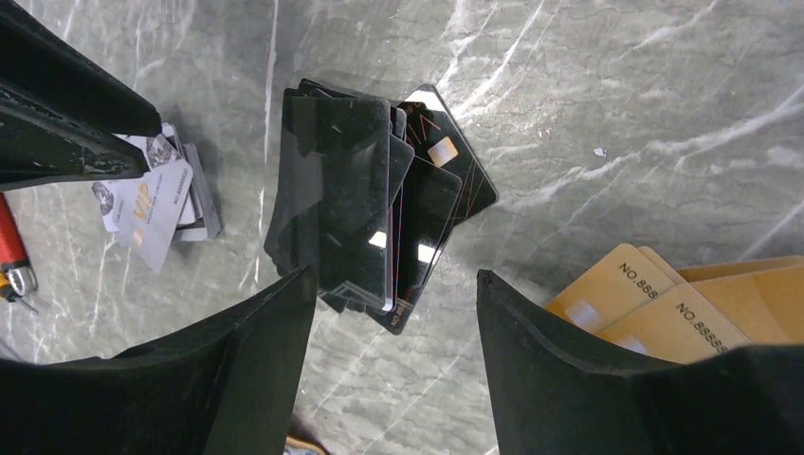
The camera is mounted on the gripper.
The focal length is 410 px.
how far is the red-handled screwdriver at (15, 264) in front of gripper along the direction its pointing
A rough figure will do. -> About 14cm
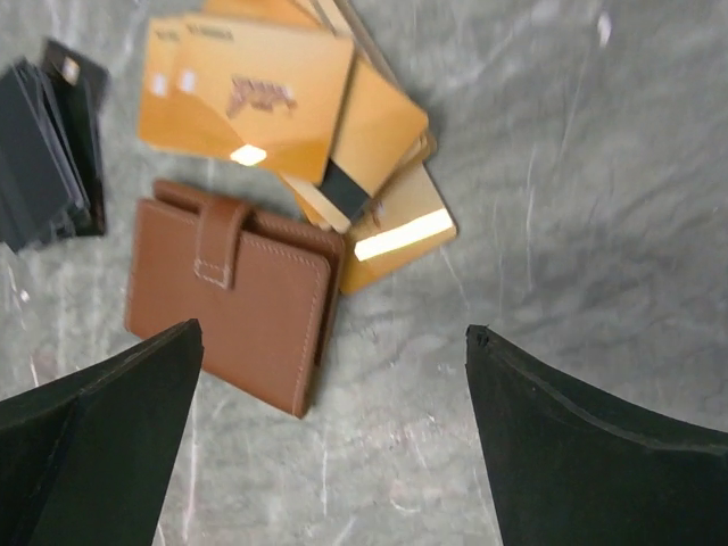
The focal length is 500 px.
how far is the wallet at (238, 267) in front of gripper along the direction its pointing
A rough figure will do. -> About 5cm
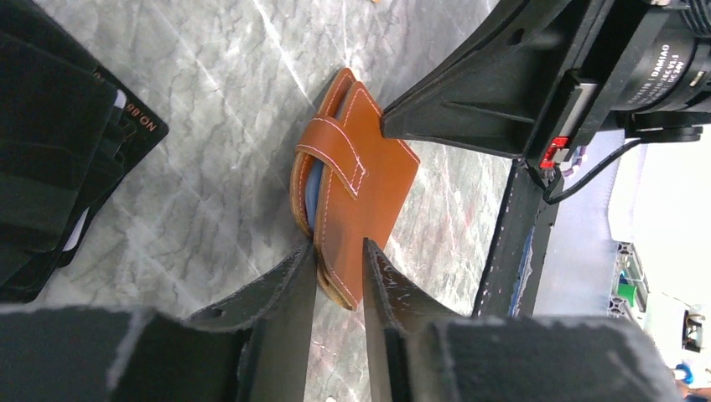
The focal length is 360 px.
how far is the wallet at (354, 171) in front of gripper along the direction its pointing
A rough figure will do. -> About 5cm
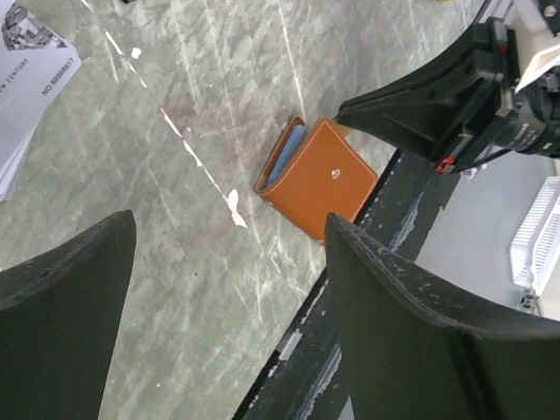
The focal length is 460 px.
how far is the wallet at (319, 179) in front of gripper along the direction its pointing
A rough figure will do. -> About 15cm
